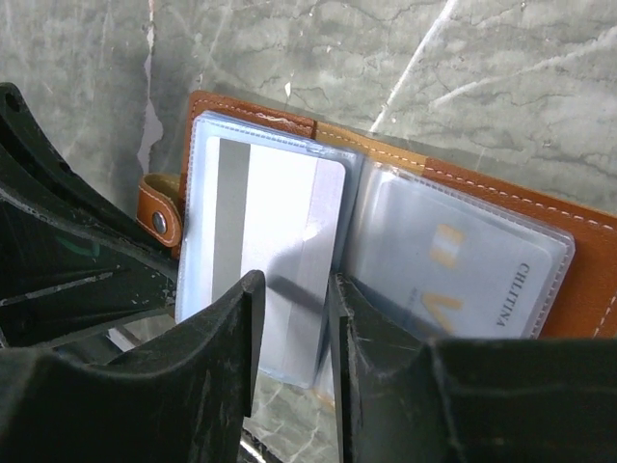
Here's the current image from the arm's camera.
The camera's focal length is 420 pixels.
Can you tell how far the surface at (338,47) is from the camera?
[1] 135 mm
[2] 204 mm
[1] 135 mm
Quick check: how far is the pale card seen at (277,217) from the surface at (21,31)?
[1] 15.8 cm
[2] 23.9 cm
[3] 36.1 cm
[2] 23.9 cm
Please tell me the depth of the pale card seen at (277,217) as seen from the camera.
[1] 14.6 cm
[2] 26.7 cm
[1] 14.6 cm
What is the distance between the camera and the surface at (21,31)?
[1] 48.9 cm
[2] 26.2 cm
[2] 26.2 cm
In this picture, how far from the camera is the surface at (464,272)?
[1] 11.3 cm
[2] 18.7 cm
[1] 11.3 cm
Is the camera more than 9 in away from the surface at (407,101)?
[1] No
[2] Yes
[1] No
